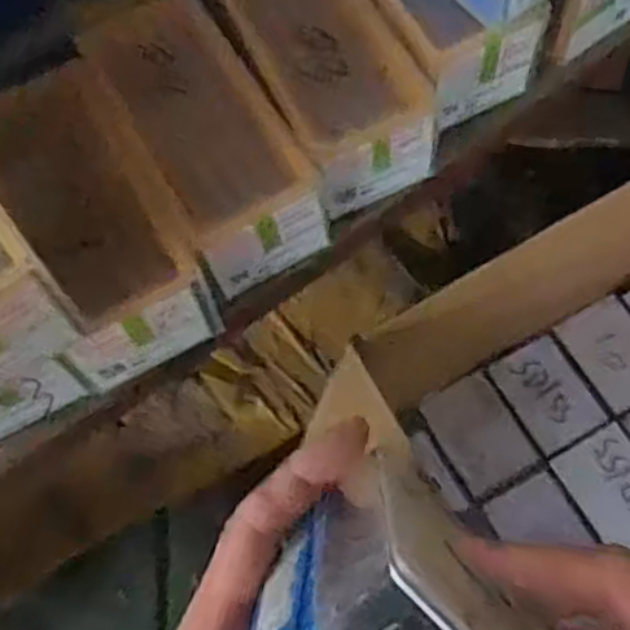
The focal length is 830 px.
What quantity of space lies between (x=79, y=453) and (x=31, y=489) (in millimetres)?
42

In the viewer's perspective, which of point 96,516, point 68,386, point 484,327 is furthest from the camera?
point 484,327

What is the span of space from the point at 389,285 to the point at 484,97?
0.316m

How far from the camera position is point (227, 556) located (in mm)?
263

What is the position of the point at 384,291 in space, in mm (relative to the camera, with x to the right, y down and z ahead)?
(57, -20, 683)

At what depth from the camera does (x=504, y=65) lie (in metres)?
0.365

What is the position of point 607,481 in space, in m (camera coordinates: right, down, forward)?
(0.267, 0.152, 0.758)

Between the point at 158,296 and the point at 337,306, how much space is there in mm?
376

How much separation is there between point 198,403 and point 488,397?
0.998 ft

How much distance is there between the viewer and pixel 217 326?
34.3 centimetres

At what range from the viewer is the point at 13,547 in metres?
0.624

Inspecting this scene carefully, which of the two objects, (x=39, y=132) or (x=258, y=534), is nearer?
(x=258, y=534)

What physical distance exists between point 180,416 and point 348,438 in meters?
0.402

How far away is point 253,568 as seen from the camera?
262mm

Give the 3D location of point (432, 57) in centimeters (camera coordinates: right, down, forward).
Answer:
(4.8, -10.6, 34.0)

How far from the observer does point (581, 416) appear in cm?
77.9

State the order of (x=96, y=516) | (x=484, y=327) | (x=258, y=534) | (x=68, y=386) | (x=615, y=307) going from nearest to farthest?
1. (x=258, y=534)
2. (x=68, y=386)
3. (x=96, y=516)
4. (x=484, y=327)
5. (x=615, y=307)

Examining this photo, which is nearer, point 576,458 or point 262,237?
point 262,237

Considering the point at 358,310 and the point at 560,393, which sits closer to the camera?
the point at 358,310

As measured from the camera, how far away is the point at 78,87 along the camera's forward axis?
34.6cm

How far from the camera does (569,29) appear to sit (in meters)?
0.374

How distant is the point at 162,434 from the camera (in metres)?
0.656

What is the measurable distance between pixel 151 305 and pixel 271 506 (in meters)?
0.092
